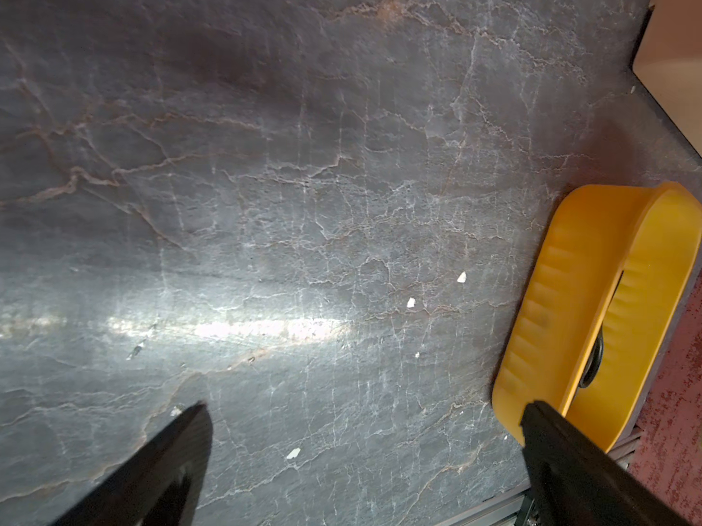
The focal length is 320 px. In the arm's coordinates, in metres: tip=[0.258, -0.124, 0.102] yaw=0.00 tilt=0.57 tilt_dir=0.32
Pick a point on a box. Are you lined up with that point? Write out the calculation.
Box: pixel (558, 299)
Where the gripper would land: (276, 292)
Gap right in the image ≈ 0.210 m
Gap up in the image ≈ -0.045 m
Image right, in the arm's axes = (cos(yaw), sin(yaw)) = (cos(0.00), sin(0.00)) = (1.000, 0.000)
Image up, in the arm's axes = (-sin(yaw), cos(yaw)) = (0.000, 1.000)
Move = gap right × image right + gap up × image up = 0.210 × (1.000, 0.000) + (-0.045) × (0.000, 1.000) = (0.210, -0.045) m
New position = tip + move = (0.258, -0.124) + (0.210, -0.045) = (0.468, -0.169) m
Length of the move = √(0.210² + (-0.045)²) = 0.215 m
Lined up (within 0.02 m)? 0.215 ≥ 0.02, so no
